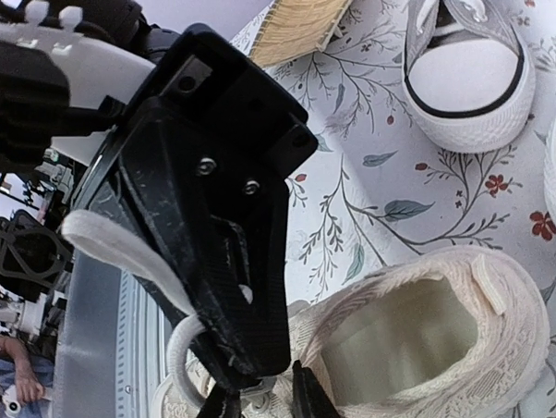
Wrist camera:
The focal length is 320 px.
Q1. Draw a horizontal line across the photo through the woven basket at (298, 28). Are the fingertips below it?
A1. Yes.

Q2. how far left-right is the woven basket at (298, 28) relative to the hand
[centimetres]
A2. 4.5 cm right.

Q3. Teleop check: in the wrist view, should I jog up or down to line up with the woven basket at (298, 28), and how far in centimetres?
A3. 15.7 cm up.

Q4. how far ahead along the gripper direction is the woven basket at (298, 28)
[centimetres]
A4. 34.2 cm.

